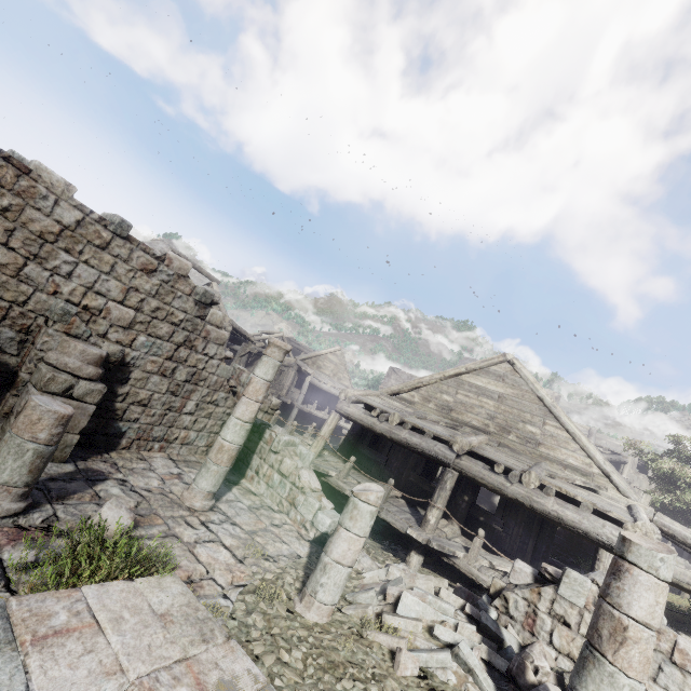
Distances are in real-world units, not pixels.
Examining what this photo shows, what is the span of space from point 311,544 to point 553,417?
27.3ft

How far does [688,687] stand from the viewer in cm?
502

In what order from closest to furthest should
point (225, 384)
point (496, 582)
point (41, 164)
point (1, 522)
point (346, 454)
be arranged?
point (1, 522) → point (41, 164) → point (496, 582) → point (225, 384) → point (346, 454)

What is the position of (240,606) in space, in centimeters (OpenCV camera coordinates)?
(-152, 376, 498)

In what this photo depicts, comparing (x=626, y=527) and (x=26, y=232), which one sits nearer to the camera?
(x=26, y=232)

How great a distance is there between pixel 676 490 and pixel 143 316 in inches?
892

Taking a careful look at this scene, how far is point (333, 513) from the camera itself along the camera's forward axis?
9.02 meters

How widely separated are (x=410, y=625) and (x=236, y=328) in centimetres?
2068

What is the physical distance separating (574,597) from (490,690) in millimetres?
2244

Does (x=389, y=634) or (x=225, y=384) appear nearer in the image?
(x=389, y=634)

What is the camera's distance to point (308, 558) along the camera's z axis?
7461 mm

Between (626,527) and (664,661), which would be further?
(626,527)

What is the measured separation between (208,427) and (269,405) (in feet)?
6.54

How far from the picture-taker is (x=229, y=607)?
489 centimetres

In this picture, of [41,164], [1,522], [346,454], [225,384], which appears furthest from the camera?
[346,454]

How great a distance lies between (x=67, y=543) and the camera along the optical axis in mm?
4328

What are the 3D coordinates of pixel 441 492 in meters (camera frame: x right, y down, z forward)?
(2.62, 4.05, 9.48)

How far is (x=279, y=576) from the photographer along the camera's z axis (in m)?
6.27

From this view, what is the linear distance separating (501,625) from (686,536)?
6.18 m

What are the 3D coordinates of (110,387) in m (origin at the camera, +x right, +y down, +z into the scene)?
(-5.25, 0.93, 7.73)

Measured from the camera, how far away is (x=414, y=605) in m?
5.91

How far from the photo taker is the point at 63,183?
629 cm

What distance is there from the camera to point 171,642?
3492 mm
